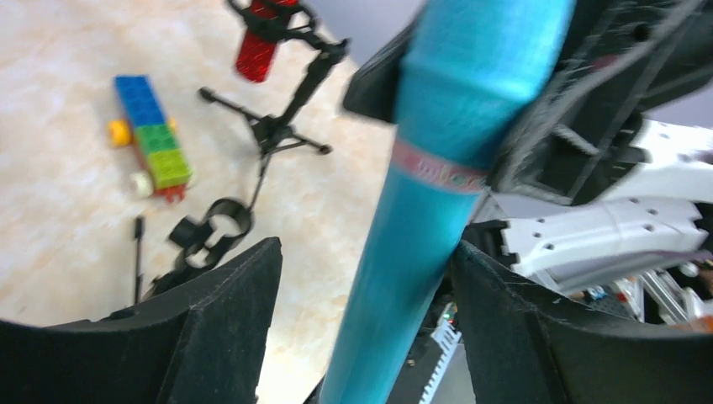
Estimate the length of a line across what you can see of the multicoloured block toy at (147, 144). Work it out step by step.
Actual span ≈ 14.2 cm
Endpoints: (122, 76), (170, 202)
Apparent span = √((170 - 122)² + (202 - 76)²) = 135 px
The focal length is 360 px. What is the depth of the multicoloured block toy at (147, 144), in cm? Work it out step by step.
Depth = focal length × actual span / apparent span = 360 × 14.2 / 135 = 37.9 cm
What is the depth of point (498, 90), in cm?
9.9
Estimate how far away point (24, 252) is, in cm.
30.7
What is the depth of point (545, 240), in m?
0.431
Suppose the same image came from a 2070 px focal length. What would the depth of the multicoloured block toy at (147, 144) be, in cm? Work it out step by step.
Depth = focal length × actual span / apparent span = 2070 × 14.2 / 135 = 217.7 cm
